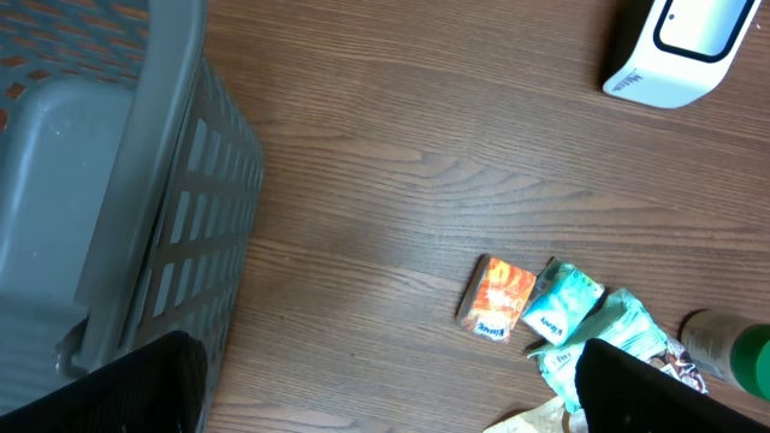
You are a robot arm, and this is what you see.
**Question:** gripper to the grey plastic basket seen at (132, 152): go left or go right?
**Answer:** Left

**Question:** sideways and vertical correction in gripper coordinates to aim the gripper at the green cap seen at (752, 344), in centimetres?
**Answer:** Right by 31.9 cm / down by 17.5 cm

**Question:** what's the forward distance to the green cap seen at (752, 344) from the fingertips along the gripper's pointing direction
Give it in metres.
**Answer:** 0.184 m

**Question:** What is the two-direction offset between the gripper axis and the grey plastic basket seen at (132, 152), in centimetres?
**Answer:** Left by 7.5 cm / up by 3.9 cm

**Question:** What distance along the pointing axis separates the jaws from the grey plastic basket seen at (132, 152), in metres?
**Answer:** 0.041 m

